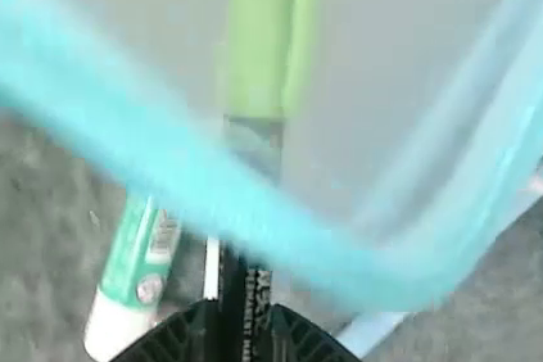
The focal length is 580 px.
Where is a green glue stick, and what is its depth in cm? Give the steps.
Position in the image: (136, 268)
Opposite edges: (103, 274), (162, 291)
Span in the image = sqrt((162 - 103)**2 + (291 - 274)**2) = 61 px
Actual span ~ 1.9 cm
Depth = focal length * actual span / span in the image = 580 * 1.9 / 61 = 18.1 cm
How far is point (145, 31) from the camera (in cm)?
17.0
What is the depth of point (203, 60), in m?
0.173
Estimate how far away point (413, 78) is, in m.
0.176
